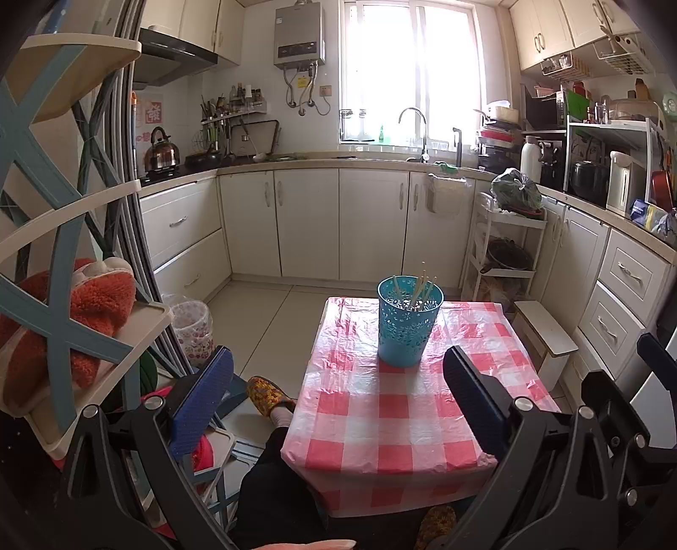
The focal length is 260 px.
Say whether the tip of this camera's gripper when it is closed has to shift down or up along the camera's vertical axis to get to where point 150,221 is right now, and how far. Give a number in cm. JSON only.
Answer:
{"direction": "up", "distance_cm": 26.9}

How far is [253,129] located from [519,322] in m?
2.089

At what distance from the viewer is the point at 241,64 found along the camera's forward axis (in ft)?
4.793

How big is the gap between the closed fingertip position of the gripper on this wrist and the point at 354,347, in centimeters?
46.8

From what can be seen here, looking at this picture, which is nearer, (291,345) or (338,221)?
(291,345)

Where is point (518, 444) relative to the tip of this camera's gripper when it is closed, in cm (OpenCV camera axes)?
(5.0, 1.2, -8.4)

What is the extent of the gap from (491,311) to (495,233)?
802 mm

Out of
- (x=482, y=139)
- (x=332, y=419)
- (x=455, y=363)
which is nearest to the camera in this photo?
(x=455, y=363)

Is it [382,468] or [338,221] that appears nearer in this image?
[382,468]

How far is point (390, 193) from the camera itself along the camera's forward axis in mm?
1321

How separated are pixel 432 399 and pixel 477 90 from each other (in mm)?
2125

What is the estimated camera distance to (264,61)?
4.728 ft

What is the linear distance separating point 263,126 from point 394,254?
1345 mm

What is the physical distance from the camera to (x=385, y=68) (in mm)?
1482

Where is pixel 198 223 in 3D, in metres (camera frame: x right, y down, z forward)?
(-0.773, -0.290, 1.298)

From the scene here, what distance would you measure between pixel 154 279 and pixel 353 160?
1.123 meters

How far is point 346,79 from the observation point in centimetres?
155.4

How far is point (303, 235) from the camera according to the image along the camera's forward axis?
4.948 feet

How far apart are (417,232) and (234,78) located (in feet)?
6.011

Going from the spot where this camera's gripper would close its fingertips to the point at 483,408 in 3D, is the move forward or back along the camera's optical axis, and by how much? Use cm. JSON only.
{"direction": "back", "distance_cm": 5.8}

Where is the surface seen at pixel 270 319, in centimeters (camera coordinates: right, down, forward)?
(-36.3, 24.3, 138.2)

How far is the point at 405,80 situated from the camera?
149.8 cm

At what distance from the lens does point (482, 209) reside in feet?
3.643

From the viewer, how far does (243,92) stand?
1.499 meters

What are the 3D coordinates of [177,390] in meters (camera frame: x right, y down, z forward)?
(-0.057, 0.041, 0.073)

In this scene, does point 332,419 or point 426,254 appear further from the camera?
point 426,254

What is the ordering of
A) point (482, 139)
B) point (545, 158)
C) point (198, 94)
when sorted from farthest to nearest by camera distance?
point (198, 94) > point (482, 139) > point (545, 158)
